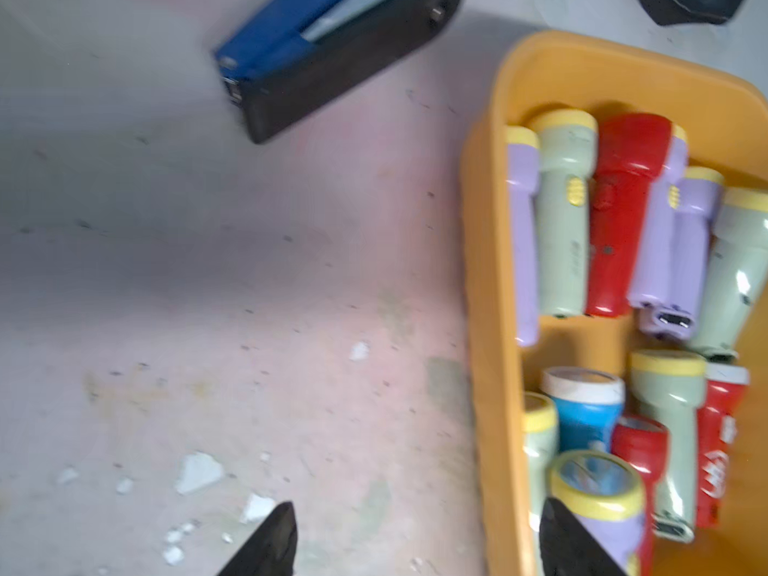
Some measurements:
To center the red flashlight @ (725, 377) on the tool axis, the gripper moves 22.4 cm right and 8.1 cm down.
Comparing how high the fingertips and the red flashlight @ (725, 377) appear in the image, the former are lower.
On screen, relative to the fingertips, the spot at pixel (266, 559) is lower.
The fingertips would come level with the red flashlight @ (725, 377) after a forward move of 15.1 cm.
